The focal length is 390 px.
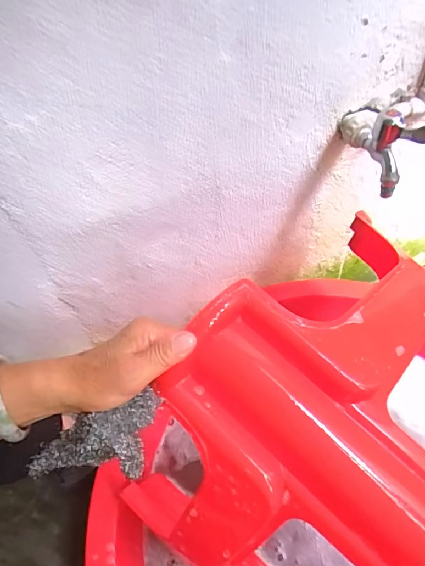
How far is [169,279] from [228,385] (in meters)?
0.309

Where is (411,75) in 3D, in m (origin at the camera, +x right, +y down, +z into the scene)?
(0.238, -0.248, 0.456)

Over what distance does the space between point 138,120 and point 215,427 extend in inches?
11.84

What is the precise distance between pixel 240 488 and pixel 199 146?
0.345 m

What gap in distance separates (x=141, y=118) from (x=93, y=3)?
11.4cm

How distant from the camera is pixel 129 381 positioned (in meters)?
0.294

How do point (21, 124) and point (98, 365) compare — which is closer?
point (98, 365)

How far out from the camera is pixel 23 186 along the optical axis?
16.21 inches

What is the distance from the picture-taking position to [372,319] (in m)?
0.349

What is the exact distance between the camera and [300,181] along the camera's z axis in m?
0.538

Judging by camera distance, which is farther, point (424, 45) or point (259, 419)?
point (424, 45)

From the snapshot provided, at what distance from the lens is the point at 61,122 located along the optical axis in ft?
1.198

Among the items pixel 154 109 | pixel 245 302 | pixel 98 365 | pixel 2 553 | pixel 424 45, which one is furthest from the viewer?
pixel 2 553

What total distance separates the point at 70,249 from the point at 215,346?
10.53 inches

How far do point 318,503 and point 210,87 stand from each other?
1.266 ft

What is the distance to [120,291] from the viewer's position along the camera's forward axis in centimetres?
60.6

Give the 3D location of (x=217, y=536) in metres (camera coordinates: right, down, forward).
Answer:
(0.005, 0.230, 0.359)

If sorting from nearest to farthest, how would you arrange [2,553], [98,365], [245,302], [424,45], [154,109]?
1. [98,365]
2. [245,302]
3. [154,109]
4. [424,45]
5. [2,553]

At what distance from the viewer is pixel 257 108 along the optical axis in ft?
1.387

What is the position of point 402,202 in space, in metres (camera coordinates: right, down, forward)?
(0.320, -0.135, 0.648)

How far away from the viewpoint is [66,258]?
51.5 centimetres

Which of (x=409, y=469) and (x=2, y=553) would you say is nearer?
(x=409, y=469)

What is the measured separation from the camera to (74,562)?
64.0cm
